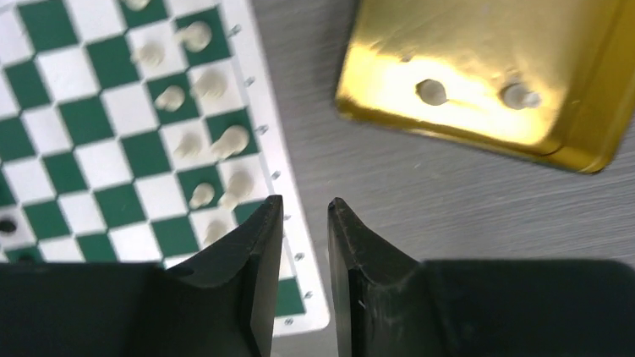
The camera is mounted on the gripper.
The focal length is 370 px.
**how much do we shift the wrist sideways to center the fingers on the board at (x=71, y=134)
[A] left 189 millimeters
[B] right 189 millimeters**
A

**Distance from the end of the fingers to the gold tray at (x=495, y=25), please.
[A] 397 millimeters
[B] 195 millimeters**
B

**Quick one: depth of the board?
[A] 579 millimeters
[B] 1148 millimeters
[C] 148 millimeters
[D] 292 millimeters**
D

